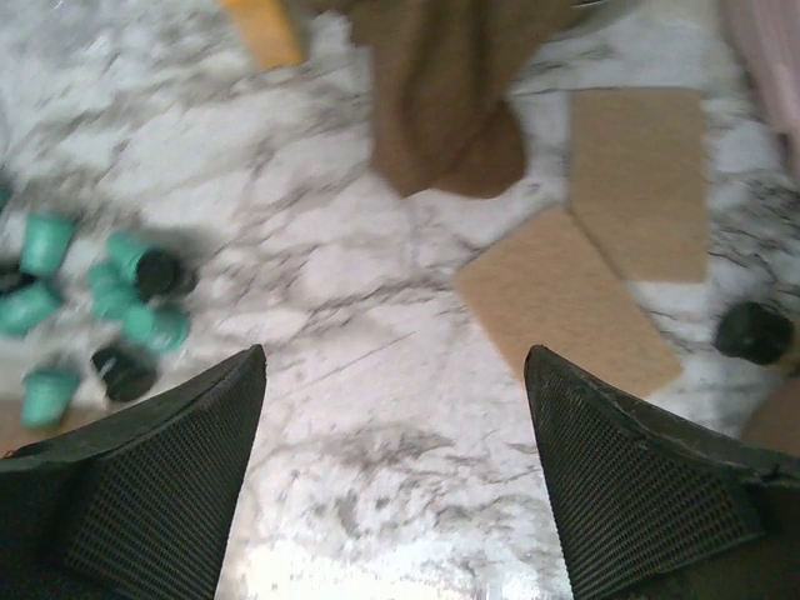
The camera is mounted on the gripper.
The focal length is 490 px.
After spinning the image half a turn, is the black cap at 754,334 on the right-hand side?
No
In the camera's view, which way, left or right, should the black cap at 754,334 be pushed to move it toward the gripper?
Left
